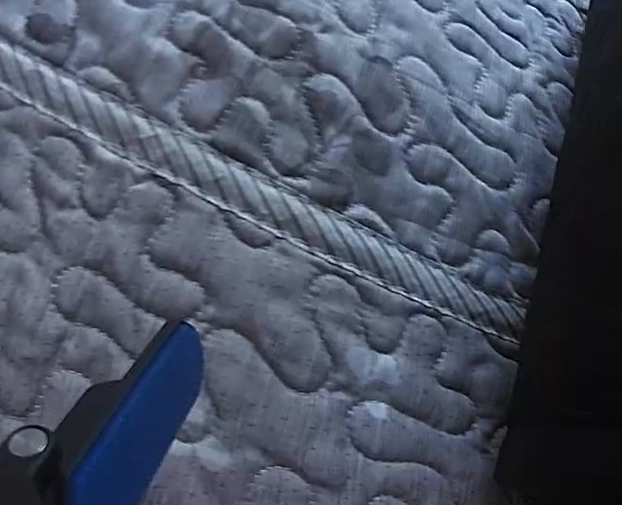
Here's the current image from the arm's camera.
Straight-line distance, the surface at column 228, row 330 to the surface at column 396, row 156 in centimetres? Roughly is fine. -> 9 cm
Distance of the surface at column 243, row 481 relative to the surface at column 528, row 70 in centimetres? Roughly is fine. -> 21 cm
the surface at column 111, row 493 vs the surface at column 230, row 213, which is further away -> the surface at column 230, row 213
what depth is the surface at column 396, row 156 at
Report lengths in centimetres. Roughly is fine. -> 20 cm
